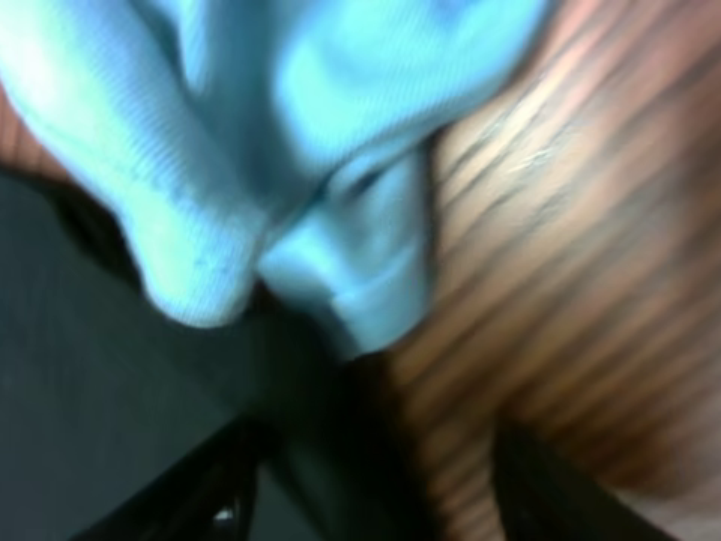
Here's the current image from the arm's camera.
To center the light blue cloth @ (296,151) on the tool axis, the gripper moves 12 millimetres left and 56 millimetres up.
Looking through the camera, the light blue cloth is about 76 millimetres away.
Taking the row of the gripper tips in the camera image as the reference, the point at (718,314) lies above it.
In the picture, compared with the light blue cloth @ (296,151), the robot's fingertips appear lower.
